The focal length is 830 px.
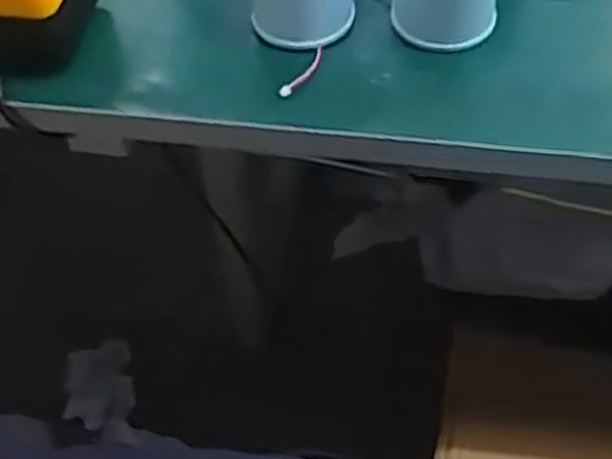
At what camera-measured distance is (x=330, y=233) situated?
1281 mm

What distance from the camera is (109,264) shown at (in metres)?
1.101

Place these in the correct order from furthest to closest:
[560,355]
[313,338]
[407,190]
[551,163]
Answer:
[407,190] → [313,338] → [560,355] → [551,163]

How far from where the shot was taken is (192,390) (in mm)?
1122

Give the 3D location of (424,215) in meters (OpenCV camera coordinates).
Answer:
(0.179, -0.022, 1.242)

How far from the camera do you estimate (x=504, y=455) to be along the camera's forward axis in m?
0.615

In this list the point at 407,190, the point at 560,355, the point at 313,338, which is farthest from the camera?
the point at 407,190

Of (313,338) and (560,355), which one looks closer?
(560,355)

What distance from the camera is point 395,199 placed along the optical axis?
1.245 meters

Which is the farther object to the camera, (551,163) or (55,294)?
(55,294)

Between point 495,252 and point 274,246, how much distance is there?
0.332 metres

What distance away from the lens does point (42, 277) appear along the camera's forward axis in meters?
1.110

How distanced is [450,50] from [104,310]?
2.608 ft

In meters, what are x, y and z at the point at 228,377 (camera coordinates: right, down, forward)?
(-0.104, 0.197, 1.117)

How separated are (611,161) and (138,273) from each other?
2.665 feet

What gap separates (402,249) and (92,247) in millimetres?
466

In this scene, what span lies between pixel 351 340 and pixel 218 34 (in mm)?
674

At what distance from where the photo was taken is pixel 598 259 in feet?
3.829

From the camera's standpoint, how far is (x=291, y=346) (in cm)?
109.7

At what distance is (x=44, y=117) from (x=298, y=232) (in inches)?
33.45

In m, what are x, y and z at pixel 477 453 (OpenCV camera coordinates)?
(0.126, 0.163, 0.613)

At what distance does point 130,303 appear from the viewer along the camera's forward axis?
1.115m

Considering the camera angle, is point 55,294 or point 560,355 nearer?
point 560,355
